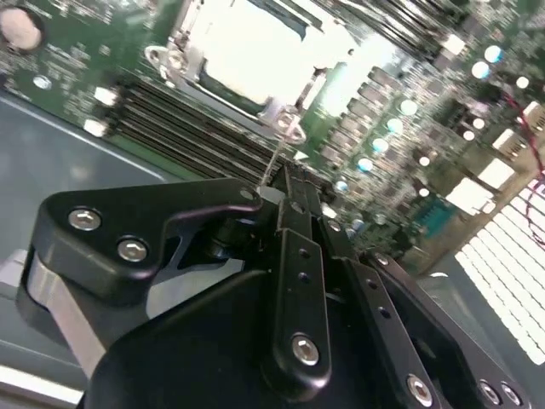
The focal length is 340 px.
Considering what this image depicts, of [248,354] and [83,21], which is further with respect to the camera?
[83,21]

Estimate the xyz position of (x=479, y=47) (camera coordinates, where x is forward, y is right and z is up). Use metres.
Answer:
(0.182, 0.114, 0.085)

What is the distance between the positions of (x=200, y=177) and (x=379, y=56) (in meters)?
0.129

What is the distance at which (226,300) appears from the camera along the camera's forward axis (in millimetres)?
74

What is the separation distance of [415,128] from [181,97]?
0.142m

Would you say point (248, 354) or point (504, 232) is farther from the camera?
point (504, 232)

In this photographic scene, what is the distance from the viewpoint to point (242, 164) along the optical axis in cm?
21.6

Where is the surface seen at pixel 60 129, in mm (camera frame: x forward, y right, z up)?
(201, -127, 44)

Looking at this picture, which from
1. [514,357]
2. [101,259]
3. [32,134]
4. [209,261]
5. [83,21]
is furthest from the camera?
[32,134]

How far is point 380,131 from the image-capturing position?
206 millimetres

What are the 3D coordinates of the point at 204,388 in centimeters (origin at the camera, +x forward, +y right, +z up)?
(5.5, -1.1, -3.0)

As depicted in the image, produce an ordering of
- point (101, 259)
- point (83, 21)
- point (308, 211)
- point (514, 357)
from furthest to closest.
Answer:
point (83, 21) → point (514, 357) → point (308, 211) → point (101, 259)

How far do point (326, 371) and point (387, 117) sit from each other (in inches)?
6.82

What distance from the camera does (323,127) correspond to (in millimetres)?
205

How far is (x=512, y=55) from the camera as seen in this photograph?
0.606 feet

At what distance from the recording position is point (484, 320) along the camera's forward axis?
17.1 centimetres

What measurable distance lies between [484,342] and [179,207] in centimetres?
16.3

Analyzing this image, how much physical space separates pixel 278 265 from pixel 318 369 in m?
0.029

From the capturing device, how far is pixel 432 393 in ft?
0.214

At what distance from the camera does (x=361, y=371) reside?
0.234 ft

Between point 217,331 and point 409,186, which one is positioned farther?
point 409,186

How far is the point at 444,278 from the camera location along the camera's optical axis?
0.672ft

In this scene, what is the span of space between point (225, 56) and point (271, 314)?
152 mm
